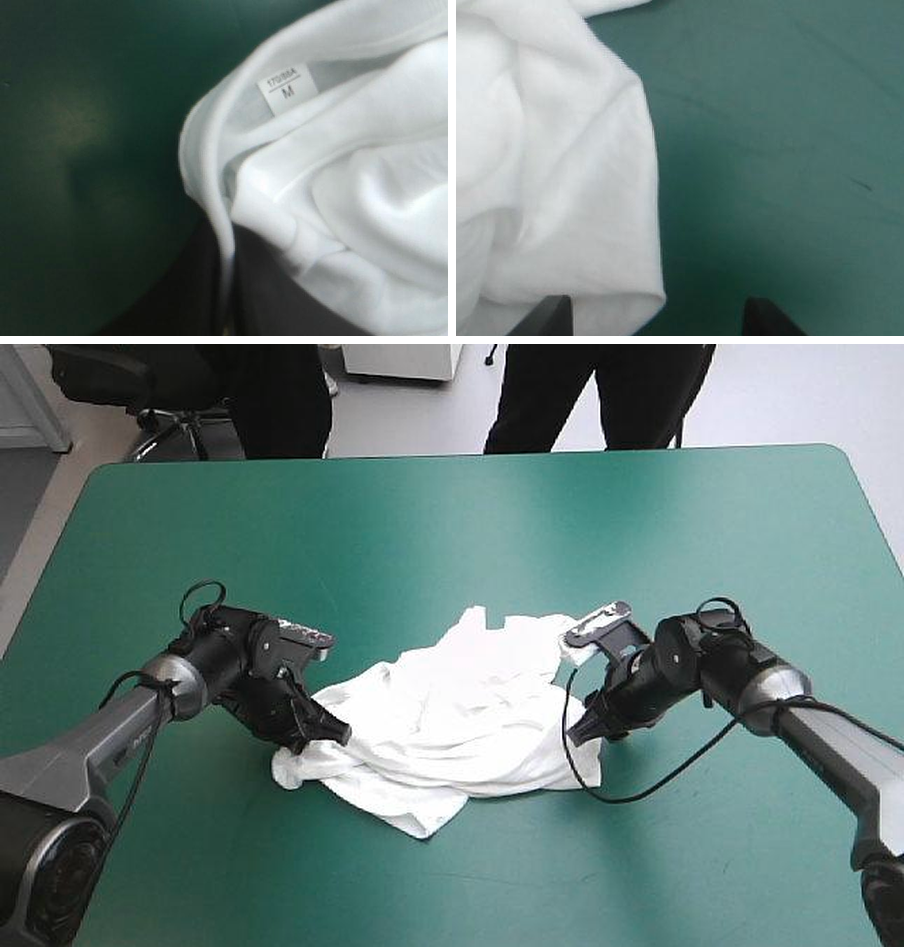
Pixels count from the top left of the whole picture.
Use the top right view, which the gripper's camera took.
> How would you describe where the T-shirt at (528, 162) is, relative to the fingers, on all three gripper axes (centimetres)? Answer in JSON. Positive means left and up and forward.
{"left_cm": 3.5, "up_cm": 3.3, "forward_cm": 3.1}
